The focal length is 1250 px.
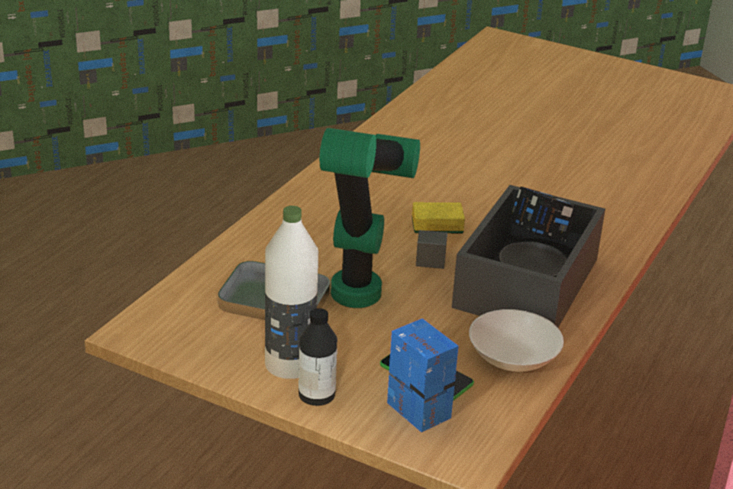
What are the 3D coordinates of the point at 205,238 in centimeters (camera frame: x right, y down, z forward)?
(-54.1, -1.9, 420.1)

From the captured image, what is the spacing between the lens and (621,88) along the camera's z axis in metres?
3.248

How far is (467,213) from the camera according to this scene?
8.735 feet

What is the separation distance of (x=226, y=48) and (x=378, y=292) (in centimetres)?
245.7

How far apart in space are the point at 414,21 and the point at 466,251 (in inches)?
107.51

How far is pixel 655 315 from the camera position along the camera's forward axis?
3.927 metres

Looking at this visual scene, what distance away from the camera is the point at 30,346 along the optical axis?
3.653m

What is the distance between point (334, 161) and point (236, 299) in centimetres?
41.7

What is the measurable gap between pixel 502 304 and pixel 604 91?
111.3cm

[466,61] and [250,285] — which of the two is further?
[466,61]

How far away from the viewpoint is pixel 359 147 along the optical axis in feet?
6.742

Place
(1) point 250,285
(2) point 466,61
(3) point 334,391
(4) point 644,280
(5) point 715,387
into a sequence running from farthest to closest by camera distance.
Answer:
(4) point 644,280, (5) point 715,387, (2) point 466,61, (1) point 250,285, (3) point 334,391

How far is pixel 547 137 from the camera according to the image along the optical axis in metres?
2.985

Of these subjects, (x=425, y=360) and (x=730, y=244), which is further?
(x=730, y=244)

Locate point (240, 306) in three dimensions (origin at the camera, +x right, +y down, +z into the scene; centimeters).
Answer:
(-23.3, 11.5, 229.9)

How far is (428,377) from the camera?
6.532 ft

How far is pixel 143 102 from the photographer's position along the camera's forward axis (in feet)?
14.998
